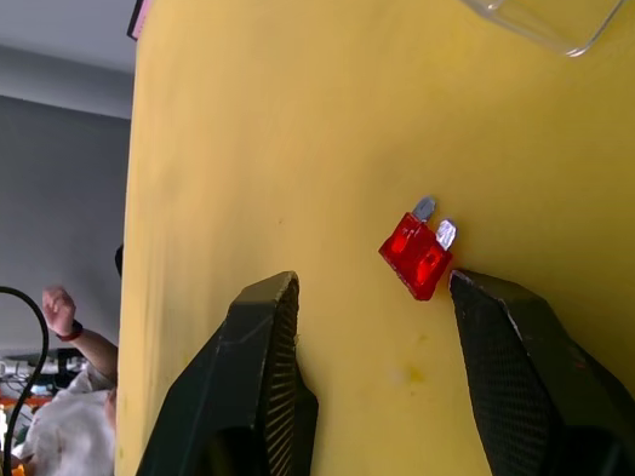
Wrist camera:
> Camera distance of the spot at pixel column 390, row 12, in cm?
Around 13.0 centimetres.
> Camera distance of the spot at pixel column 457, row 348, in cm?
Around 9.8 centimetres.
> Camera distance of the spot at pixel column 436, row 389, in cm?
Around 10.2 centimetres.
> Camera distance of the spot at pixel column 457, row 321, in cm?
Around 9.9 centimetres.
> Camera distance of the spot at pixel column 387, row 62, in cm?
Around 13.0 centimetres.
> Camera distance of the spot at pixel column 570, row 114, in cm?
Around 8.0 centimetres.
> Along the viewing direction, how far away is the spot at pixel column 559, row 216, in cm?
Around 8.1 centimetres.
